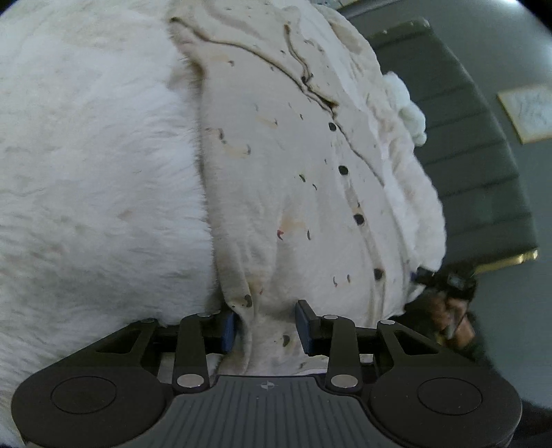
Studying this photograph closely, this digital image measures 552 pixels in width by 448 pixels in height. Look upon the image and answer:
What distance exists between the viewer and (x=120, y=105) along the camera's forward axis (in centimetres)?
10.6

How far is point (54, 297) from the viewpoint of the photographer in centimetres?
7.1

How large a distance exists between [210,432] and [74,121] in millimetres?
133

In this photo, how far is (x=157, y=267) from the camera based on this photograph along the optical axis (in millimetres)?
103

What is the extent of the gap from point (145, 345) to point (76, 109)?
0.372ft

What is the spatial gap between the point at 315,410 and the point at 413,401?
23 mm

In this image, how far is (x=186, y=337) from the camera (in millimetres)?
79

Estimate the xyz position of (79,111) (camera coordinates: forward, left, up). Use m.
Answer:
(0.087, 0.094, 0.063)

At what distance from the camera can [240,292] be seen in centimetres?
11.9

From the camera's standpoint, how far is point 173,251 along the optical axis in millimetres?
105

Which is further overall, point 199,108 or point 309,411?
point 199,108

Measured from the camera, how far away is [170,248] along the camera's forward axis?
0.343ft

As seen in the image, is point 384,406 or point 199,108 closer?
point 384,406

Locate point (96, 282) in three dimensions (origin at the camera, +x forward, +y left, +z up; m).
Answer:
(0.087, 0.072, -0.018)

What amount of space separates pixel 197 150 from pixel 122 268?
7.3 cm

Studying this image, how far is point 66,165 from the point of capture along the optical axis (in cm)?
8.2

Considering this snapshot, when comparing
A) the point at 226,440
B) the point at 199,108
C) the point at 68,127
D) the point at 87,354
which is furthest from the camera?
the point at 199,108

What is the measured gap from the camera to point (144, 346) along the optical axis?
0.227ft

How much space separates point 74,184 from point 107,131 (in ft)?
0.111

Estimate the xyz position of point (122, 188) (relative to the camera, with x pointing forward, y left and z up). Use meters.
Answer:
(0.103, 0.069, 0.023)

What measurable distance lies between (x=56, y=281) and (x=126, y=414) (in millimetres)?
66

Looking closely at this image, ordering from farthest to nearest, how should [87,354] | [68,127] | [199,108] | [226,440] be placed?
[199,108], [68,127], [87,354], [226,440]

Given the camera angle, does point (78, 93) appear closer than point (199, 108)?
Yes
